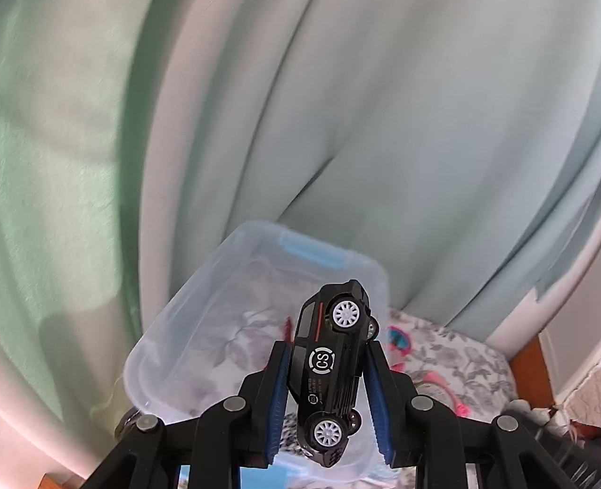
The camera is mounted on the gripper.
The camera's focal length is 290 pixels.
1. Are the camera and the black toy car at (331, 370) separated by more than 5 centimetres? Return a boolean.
true
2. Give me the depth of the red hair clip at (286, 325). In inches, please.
17.7 inches
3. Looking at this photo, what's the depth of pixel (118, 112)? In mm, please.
222 millimetres
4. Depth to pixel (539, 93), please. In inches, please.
10.9 inches
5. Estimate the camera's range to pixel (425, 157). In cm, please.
37.8 centimetres
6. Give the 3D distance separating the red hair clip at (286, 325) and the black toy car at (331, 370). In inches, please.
14.3 inches
